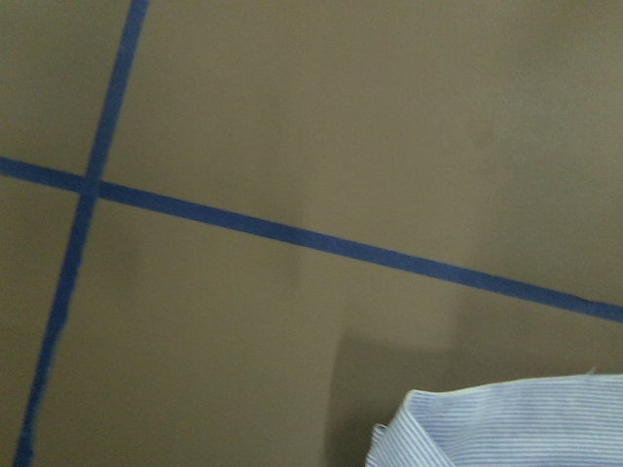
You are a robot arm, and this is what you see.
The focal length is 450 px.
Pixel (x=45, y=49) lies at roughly 26.2 cm from the camera.
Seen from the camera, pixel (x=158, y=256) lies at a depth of 25.7 cm.
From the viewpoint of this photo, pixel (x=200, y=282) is 25.8 cm away.
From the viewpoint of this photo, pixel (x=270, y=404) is 25.5 cm away.
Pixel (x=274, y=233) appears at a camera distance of 26.4 cm.
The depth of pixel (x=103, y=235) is 25.5 cm.
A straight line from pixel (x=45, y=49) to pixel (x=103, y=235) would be 11.5 cm long.
